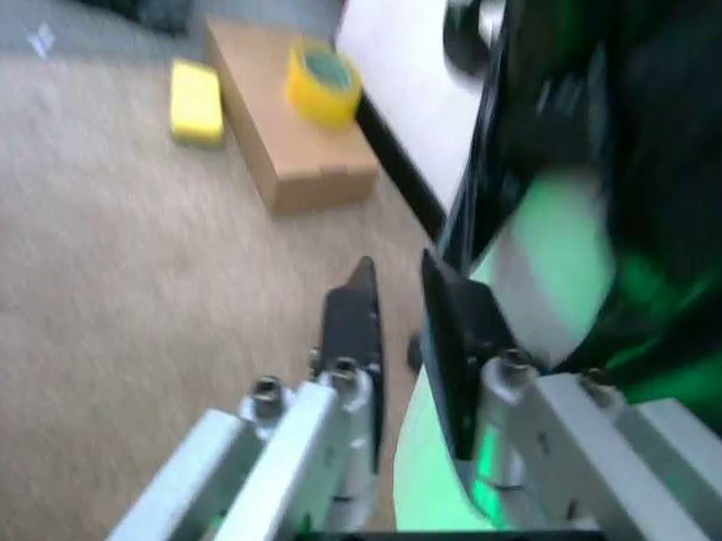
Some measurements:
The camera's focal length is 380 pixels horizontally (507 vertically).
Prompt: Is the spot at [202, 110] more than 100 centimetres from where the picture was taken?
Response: no

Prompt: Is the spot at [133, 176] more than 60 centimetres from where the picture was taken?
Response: no

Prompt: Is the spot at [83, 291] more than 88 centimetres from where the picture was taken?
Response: no

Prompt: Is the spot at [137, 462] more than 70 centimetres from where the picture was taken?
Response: no

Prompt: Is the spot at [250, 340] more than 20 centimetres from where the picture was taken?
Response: yes

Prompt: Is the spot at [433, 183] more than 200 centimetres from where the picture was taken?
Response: no

